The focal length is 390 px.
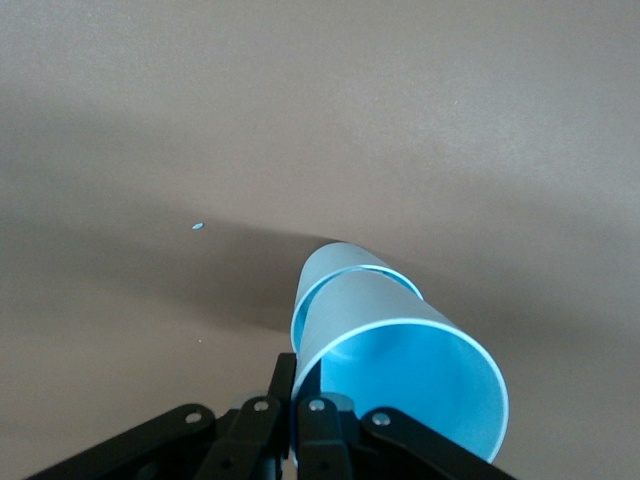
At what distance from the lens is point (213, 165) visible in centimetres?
25.6

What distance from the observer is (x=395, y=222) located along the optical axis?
0.279m

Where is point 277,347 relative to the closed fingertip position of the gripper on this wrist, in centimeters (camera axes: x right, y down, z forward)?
(-2.5, 1.7, 13.3)

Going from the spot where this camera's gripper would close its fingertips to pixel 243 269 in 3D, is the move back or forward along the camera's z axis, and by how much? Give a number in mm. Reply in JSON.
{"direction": "forward", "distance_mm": 113}

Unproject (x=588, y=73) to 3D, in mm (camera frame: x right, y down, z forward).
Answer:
(182, -117, 264)

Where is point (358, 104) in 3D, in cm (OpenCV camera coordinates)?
(2.3, -9.2, 25.5)

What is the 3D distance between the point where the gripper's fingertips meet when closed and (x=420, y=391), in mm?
55

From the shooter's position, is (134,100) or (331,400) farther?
(134,100)

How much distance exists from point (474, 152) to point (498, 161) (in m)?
0.020

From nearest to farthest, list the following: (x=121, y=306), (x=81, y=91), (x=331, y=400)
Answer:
(x=331, y=400) < (x=81, y=91) < (x=121, y=306)

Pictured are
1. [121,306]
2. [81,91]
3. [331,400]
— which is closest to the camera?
[331,400]

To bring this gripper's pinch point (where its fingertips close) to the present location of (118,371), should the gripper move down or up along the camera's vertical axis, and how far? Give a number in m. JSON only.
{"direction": "down", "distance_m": 0.034}

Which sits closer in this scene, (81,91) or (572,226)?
(81,91)

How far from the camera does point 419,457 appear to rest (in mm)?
94

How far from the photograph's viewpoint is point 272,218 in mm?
270

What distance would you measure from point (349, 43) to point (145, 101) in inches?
5.27

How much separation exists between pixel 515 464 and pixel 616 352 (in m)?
0.135

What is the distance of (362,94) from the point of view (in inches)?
9.97

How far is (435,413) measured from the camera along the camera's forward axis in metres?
0.159

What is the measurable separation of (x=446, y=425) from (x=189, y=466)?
9.6 centimetres

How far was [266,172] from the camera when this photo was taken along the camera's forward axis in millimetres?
261

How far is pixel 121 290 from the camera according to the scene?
0.273m

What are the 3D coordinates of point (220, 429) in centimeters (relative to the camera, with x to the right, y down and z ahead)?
(-3.0, 5.4, 11.1)

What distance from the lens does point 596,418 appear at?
347 mm

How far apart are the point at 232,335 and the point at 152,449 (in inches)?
7.74

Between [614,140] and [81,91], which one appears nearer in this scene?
[81,91]
